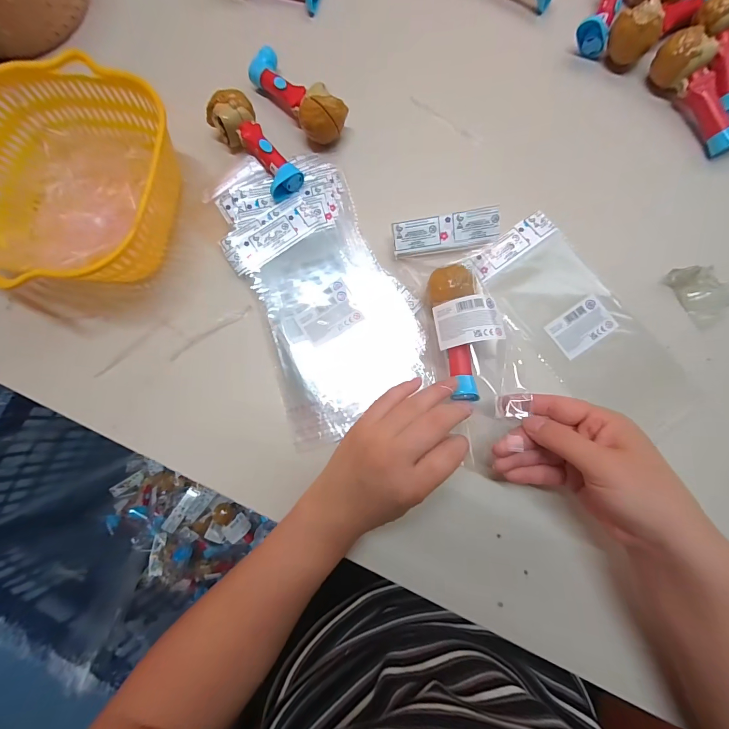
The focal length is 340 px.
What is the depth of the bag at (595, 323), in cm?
33.0
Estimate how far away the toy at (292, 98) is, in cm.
35.3
